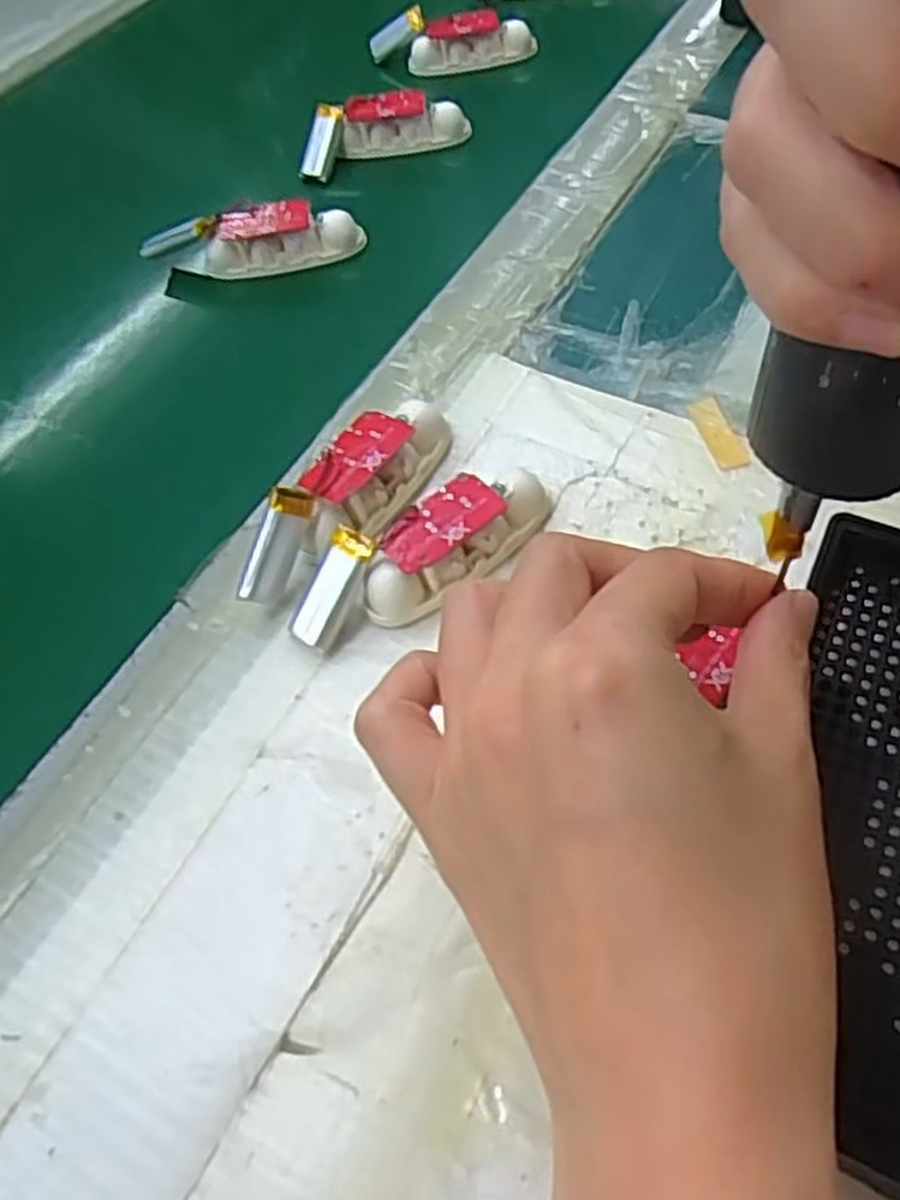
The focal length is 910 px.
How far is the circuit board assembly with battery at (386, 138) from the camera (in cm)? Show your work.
Endpoints: (299, 168), (470, 122)
Actual size ~ 8.1 cm
Size in pixels = sqrt((470 - 299)**2 + (168 - 122)**2) = 177 px
Distance from the camera = focal length * actual size / size in pixels = 910 * 8.1 / 177 = 41.6 cm
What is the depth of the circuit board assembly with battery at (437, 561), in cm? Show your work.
Endpoints: (291, 619), (552, 502)
Actual size ~ 8.4 cm
Size in pixels = sqrt((552 - 291)**2 + (619 - 502)**2) = 286 px
Distance from the camera = focal length * actual size / size in pixels = 910 * 8.4 / 286 = 26.7 cm
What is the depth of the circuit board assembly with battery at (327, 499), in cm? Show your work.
Endpoints: (237, 596), (444, 416)
Actual size ~ 8.4 cm
Size in pixels = sqrt((444 - 237)**2 + (596 - 416)**2) = 274 px
Distance from the camera = focal length * actual size / size in pixels = 910 * 8.4 / 274 = 27.9 cm
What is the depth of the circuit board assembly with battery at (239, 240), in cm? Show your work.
Endpoints: (144, 259), (354, 218)
Actual size ~ 8.7 cm
Size in pixels = sqrt((354 - 144)**2 + (259 - 218)**2) = 214 px
Distance from the camera = focal length * actual size / size in pixels = 910 * 8.7 / 214 = 37.0 cm
